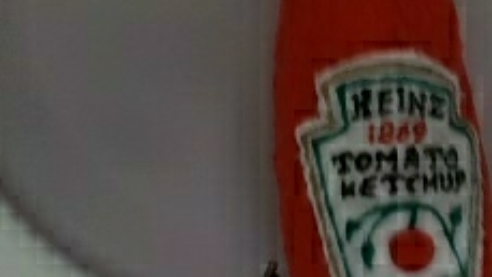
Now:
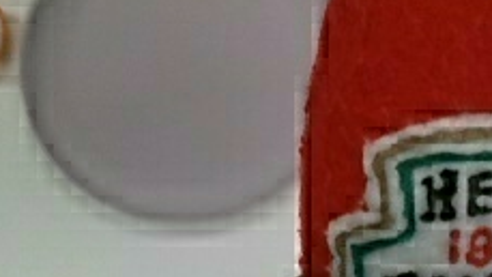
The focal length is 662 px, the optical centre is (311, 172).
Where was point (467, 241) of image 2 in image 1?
moved
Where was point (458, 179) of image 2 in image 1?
moved
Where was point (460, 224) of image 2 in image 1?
moved
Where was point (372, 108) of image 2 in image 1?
moved
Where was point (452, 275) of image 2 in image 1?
moved
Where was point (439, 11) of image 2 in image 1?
moved
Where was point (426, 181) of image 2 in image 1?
moved
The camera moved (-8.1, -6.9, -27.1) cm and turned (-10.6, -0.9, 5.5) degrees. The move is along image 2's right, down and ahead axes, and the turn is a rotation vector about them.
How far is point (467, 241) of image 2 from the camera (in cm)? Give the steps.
Match in image 1: it moved, so can't triangulate
Estimated depth: about 12.6 cm
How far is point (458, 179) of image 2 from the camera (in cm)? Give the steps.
Match in image 1: it moved, so can't triangulate
Estimated depth: about 12.7 cm
